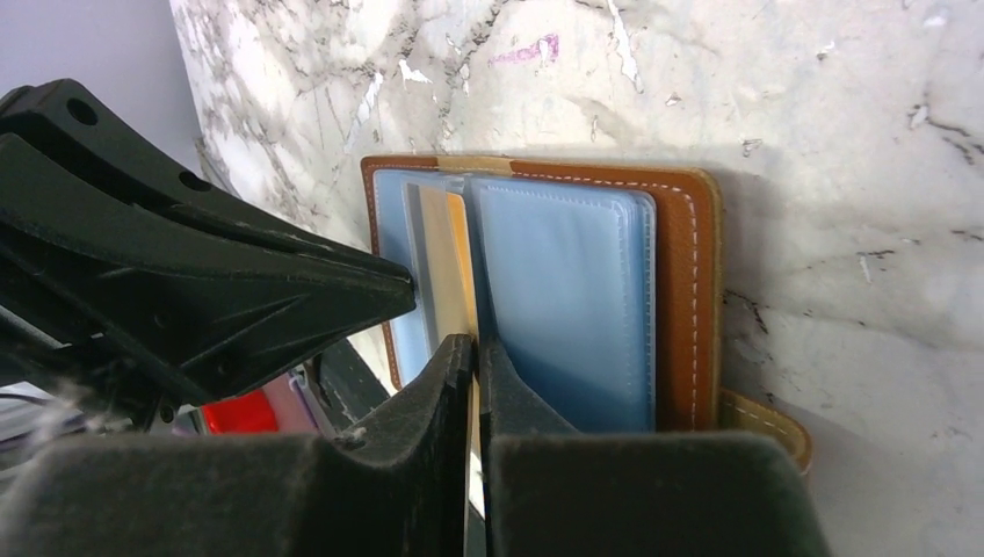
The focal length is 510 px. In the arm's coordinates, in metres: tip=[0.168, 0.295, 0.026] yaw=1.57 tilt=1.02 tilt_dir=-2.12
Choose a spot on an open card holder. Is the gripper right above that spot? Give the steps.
Open card holder: pixel (685, 289)
Going straight down, the gripper lands at: (515, 331)
Gap right in the image ≈ 0.058 m
Gap up in the image ≈ 0.037 m
Image right, in the arm's axes = (cos(yaw), sin(yaw)) = (cos(1.57), sin(1.57)) = (0.001, 1.000)
Image up, in the arm's axes = (-sin(yaw), cos(yaw)) = (-1.000, 0.001)
Move = gap right × image right + gap up × image up = 0.058 × (0.001, 1.000) + 0.037 × (-1.000, 0.001) = (-0.037, 0.058) m
Target = tip + move = (0.168, 0.295) + (-0.037, 0.058) = (0.131, 0.353) m
Distance to move = √((-0.037)² + 0.058²) = 0.069 m
Lined up (within 0.02 m)? 0.069 ≥ 0.02, so no
